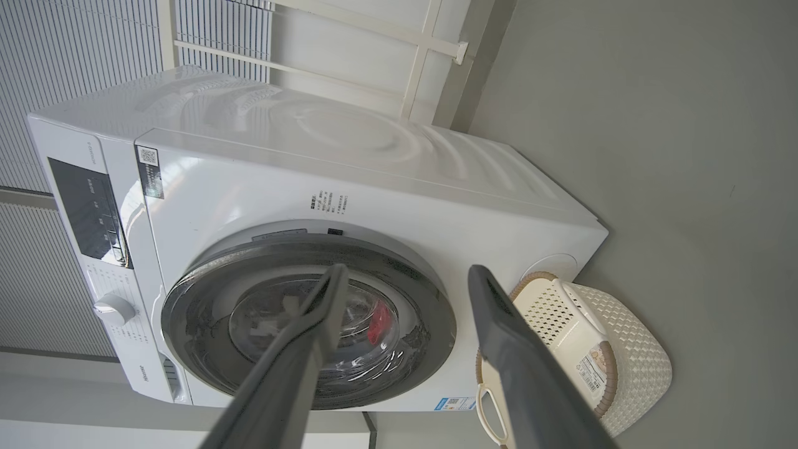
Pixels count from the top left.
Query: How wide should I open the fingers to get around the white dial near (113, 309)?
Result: About 5.5 cm.
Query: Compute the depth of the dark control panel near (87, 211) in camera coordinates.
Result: I'd estimate 39.6 cm.
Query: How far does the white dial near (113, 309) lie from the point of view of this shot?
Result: Estimated at 47.5 cm.
